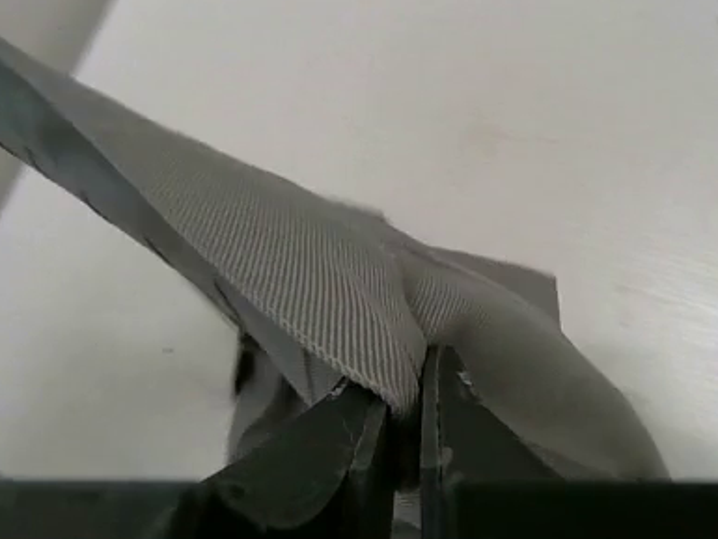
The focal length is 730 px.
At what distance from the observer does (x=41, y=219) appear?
80.7 centimetres

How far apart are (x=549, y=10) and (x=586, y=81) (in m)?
0.077

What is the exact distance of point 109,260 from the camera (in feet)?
2.335

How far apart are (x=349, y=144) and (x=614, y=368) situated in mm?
288

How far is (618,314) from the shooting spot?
1.333 ft

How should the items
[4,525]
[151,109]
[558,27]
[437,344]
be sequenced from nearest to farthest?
1. [4,525]
2. [437,344]
3. [558,27]
4. [151,109]

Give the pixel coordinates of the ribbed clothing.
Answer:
(297, 278)

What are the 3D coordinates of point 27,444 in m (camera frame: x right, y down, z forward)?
(-0.290, 0.154, 0.674)

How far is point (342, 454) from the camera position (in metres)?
0.089

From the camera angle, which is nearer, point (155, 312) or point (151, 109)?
point (155, 312)

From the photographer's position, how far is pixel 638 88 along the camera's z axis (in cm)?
45.5

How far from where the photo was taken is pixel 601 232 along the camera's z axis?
1.418 ft

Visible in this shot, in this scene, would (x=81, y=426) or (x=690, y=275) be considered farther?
(x=81, y=426)

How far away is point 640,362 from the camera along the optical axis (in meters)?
0.388

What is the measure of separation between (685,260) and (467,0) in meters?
0.291

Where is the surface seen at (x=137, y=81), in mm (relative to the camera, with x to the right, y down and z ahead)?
(-233, -200, 807)

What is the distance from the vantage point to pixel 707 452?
35.1 cm

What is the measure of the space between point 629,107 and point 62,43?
0.687 meters
